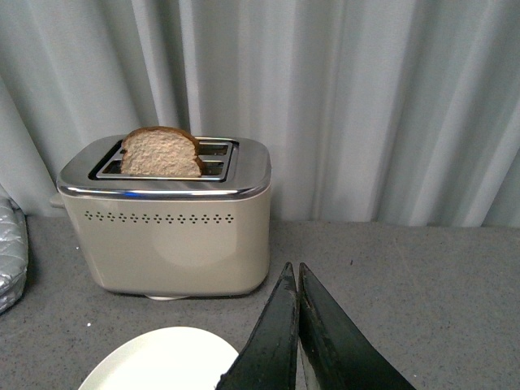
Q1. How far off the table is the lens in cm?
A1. The camera is at 36.2 cm.

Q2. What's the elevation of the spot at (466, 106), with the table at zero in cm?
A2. It's 22.2 cm up.

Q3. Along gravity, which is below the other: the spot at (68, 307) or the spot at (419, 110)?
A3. It's the spot at (68, 307).

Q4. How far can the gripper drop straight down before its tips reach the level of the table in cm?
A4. The drop is 28.9 cm.

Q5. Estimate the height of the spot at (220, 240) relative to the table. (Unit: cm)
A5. Its height is 11.4 cm.

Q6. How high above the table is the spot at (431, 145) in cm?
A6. Its height is 15.4 cm.

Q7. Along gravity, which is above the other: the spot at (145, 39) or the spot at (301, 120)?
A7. It's the spot at (145, 39).

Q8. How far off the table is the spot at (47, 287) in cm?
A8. It's 0.0 cm up.

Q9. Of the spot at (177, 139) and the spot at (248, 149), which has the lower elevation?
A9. It's the spot at (248, 149).

